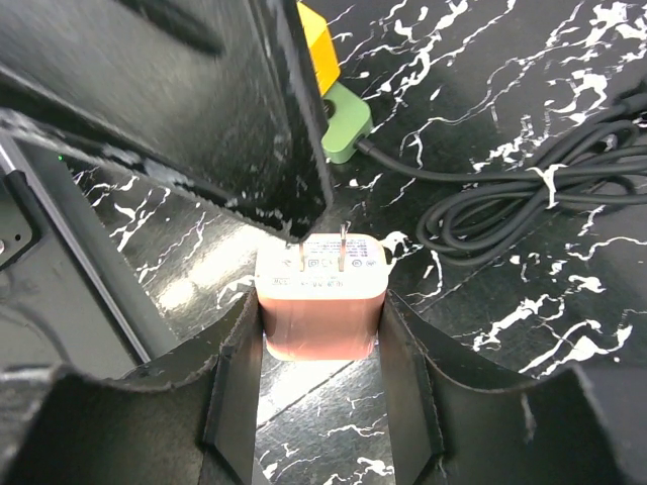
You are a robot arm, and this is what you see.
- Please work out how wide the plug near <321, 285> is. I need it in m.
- 0.039 meters
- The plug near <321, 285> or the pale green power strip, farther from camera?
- the pale green power strip
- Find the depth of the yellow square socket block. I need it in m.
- 0.235 meters
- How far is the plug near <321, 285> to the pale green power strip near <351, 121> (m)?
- 0.201 meters
